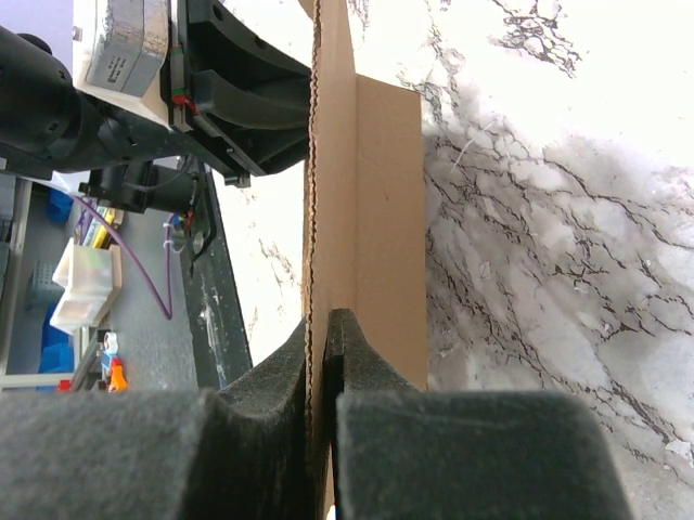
- Depth reading at the surface at (240, 352)? In millimeters, please.
- 471 millimeters
- Which is farther from the spot the photo was taken from, the surface at (34, 297) or the surface at (127, 192)?
- the surface at (34, 297)
- i need the depth for the surface at (433, 221)
In millimeters, please.
- 292 millimeters
- Which is further into the scene, the surface at (275, 144) or the surface at (285, 260)?
- the surface at (285, 260)
- Check whether the distance from the camera to the surface at (341, 346) exceeds 200 millimeters.
- no
